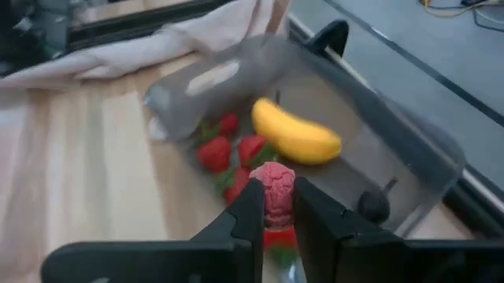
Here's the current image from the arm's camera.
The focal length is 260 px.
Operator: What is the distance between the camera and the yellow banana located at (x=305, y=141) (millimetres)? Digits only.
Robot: 229
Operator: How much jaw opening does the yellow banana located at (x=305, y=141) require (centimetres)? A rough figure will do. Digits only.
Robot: 4
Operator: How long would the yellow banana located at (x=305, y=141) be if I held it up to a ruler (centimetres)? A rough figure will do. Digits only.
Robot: 9
